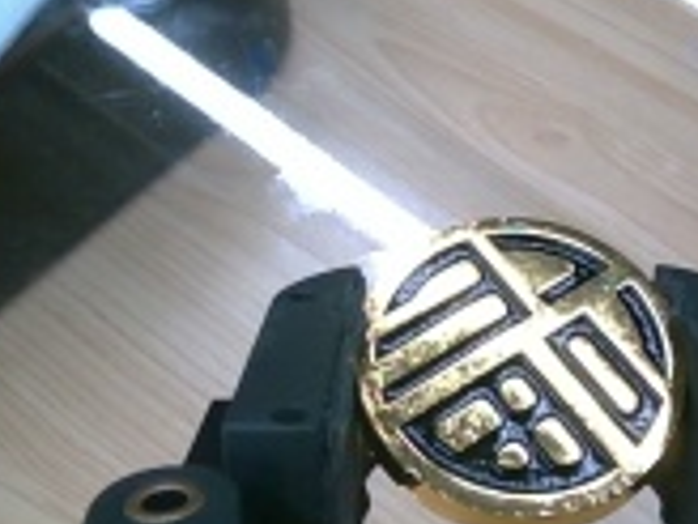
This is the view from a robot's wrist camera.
(1) Please estimate how far the spot at (189, 279) lies from the spot at (61, 313). In mm, please.
Solution: 32
(2) quick q: the spot at (304, 398) farther from cam than the spot at (397, 509)?
Solution: no
(3) From this vantage point, how far off is the spot at (189, 279) in mm?
Solution: 240
(4) Check which of the spot at (674, 78) and the spot at (61, 313) is farther from the camera.
Solution: spot at (674, 78)
(5) Tell me the distance between the camera and the spot at (185, 70). In mm, please.
Solution: 244
(6) what is distance between the spot at (674, 78) and the spot at (185, 70)
In mm, please.
Solution: 143
(7) How far into the scene is the spot at (189, 317), counting from the camera in mm?
Solution: 234
